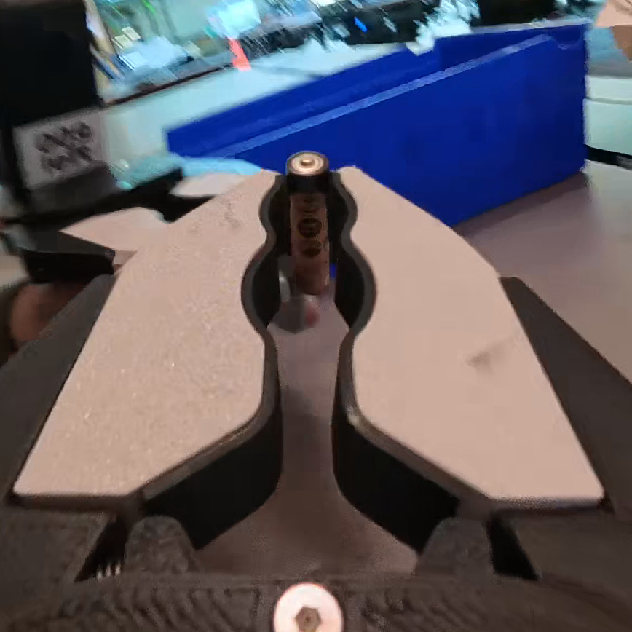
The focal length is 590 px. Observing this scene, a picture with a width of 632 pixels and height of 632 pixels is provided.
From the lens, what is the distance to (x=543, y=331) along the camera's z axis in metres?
0.09

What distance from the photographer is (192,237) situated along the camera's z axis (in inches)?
4.03

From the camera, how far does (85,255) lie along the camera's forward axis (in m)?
0.18

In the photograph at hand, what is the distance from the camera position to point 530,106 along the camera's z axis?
36.6cm

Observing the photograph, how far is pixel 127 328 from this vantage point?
0.09 metres

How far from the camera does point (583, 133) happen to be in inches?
15.39

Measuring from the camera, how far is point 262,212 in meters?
0.11

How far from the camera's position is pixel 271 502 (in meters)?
0.24

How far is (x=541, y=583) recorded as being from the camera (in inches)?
2.45

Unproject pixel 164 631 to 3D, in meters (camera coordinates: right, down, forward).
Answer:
(-0.013, 0.025, 0.055)

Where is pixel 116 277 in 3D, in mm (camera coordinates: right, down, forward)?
(-32, -8, 94)
